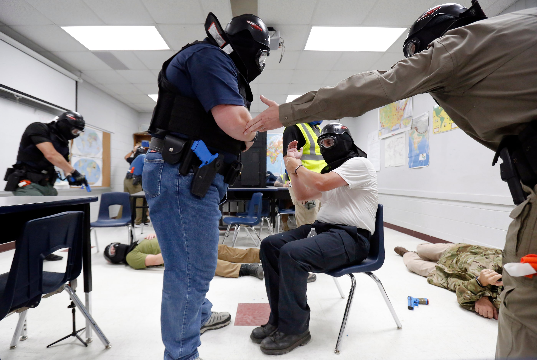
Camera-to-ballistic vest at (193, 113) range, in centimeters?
118
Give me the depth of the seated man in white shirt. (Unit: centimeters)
154
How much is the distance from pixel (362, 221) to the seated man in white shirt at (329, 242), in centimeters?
25
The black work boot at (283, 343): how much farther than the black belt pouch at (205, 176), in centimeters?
33
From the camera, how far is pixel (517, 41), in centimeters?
82
